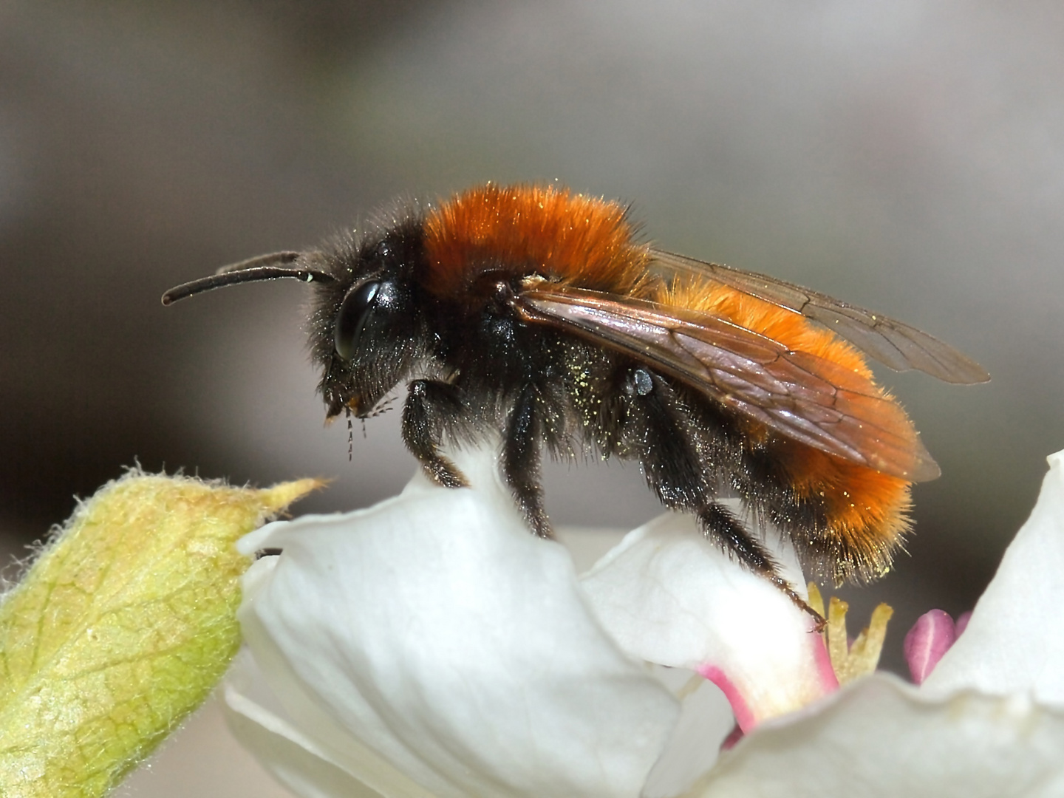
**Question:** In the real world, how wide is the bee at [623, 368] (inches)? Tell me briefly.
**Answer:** I'd say 0.2 inches.

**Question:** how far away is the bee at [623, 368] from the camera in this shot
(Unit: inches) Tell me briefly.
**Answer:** Looks like 1.3 inches.

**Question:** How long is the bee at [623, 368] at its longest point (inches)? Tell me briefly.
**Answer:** Estimated 0.6 inches.

